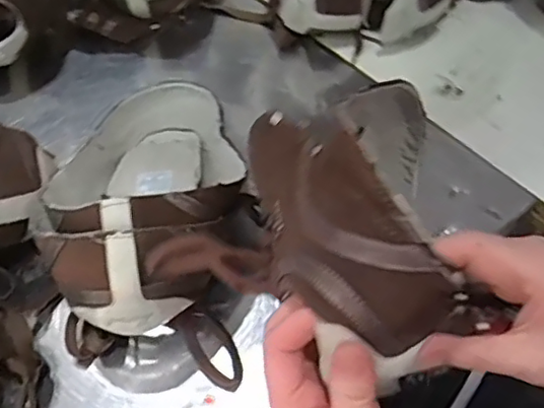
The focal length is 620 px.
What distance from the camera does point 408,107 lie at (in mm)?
490

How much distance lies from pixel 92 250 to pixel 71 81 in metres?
0.36

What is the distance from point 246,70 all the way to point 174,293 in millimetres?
352

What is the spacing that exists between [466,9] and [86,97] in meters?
0.48

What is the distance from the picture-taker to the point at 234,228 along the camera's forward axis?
58.0 cm

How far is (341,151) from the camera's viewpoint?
331 mm

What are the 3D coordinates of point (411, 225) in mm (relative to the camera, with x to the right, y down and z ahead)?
(66, 10, 299)

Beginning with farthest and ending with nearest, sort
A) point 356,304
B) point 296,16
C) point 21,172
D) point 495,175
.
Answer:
1. point 296,16
2. point 495,175
3. point 21,172
4. point 356,304

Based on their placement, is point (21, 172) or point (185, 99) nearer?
point (21, 172)

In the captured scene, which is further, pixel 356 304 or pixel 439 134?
pixel 439 134

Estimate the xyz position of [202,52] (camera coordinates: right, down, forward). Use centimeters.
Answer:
(-8.5, -18.6, 75.6)

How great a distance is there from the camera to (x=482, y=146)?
2.001ft

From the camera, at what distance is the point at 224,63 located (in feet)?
2.42

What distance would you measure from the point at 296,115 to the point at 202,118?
128 mm

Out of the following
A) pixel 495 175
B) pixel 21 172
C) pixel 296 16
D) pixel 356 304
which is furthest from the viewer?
pixel 296 16

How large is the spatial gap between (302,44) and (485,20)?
0.747 feet

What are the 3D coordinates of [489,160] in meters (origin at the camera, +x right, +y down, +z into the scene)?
(0.207, -0.041, 0.600)

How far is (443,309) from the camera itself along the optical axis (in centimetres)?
30.3

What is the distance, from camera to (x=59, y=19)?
71.7 centimetres

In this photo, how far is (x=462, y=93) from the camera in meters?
0.66

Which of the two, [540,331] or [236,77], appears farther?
[236,77]

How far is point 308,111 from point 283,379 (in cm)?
42.7

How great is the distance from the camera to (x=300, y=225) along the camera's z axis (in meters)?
0.33
